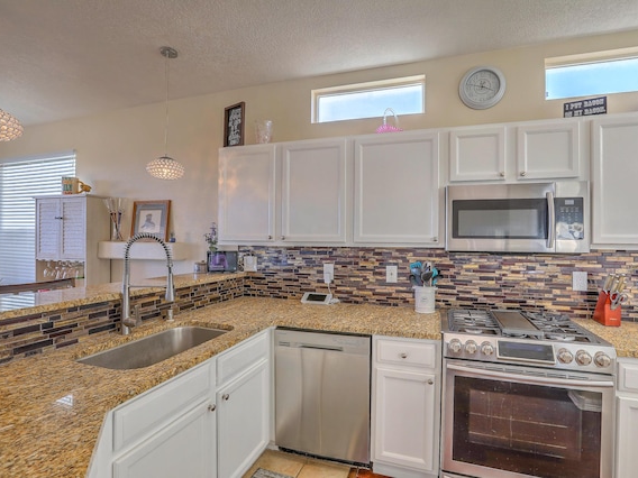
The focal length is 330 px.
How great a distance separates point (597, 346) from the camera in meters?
1.54

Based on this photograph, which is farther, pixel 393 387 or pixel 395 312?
pixel 395 312

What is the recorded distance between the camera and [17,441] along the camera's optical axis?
2.82ft

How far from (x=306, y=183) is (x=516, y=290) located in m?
1.65

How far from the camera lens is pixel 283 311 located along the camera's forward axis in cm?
232

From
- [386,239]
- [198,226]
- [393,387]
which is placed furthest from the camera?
[198,226]

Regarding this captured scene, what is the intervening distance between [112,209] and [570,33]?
4.25m

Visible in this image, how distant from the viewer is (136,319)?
1809mm

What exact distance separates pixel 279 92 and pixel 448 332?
2.40m

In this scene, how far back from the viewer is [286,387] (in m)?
2.09

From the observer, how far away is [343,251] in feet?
8.57

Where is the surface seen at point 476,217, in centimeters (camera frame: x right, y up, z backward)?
(99, 14, -200)

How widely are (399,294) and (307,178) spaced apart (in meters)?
1.11

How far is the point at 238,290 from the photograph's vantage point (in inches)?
113

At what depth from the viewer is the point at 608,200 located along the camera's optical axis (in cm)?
183

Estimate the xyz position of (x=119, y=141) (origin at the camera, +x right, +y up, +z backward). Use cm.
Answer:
(-216, 106, -365)

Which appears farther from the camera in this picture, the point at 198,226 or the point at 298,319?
the point at 198,226

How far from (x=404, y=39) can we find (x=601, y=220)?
1.68m

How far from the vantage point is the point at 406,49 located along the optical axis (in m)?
2.35

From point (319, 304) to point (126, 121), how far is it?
9.63 feet

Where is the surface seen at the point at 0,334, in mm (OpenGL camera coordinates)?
(-1277, -386, -1369)

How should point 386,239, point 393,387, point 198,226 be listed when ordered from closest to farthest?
point 393,387, point 386,239, point 198,226
